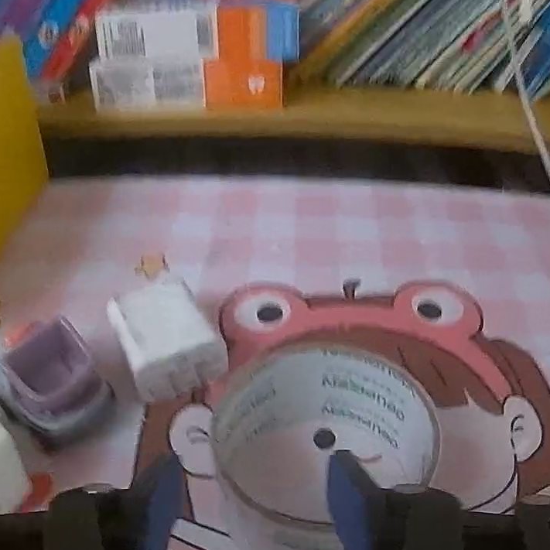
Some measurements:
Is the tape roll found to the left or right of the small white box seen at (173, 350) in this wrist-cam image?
right

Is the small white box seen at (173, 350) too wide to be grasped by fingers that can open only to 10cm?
no

